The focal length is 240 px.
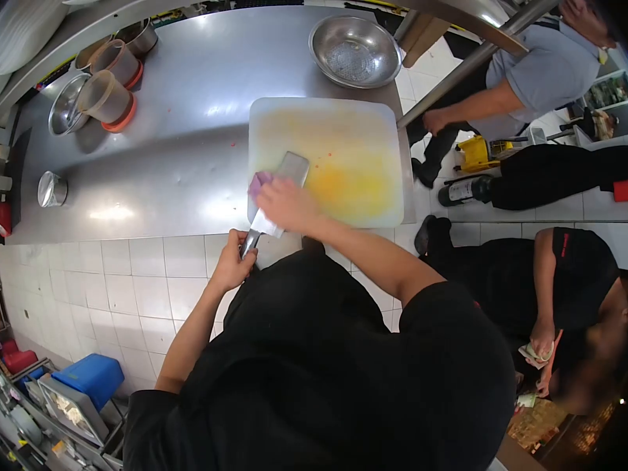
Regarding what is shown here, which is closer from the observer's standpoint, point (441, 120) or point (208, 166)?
point (208, 166)

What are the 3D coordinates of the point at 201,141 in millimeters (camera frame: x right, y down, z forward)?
(-296, -249, 557)

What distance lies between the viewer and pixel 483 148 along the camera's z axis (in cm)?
126.9

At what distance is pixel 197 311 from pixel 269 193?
28.4 centimetres

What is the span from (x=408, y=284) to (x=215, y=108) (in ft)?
2.064

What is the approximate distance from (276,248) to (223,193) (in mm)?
810

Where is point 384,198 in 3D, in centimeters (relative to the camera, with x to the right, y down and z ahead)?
(18.0, -9.3, 59.1)

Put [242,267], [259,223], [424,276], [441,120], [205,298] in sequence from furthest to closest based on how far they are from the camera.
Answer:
1. [441,120]
2. [259,223]
3. [242,267]
4. [205,298]
5. [424,276]

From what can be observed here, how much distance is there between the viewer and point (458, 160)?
5.074ft

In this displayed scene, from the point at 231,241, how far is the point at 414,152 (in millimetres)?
1445

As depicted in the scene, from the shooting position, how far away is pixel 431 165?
4.115ft

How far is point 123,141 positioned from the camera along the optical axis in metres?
0.517

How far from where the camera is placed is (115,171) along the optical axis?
52.3 cm

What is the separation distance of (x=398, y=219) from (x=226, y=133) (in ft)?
1.644

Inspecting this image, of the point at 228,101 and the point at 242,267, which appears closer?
the point at 242,267

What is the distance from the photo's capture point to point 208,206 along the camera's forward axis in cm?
56.9

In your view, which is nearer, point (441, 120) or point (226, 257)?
point (226, 257)

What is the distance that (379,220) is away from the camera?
1.938ft

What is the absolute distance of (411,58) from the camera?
1.676 feet

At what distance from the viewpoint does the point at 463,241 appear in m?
1.157

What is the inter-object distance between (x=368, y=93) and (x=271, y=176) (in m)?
0.361

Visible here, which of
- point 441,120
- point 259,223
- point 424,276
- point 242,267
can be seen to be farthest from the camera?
point 441,120

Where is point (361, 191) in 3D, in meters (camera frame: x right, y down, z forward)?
(0.118, -0.109, 0.583)
